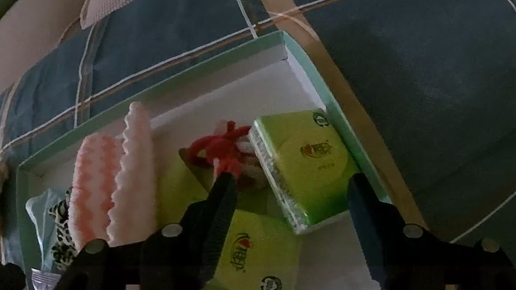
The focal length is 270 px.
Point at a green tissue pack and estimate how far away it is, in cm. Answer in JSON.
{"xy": [306, 162], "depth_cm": 12.8}
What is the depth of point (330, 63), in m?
0.20
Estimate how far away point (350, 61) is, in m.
0.20
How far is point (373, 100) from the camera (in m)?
0.18
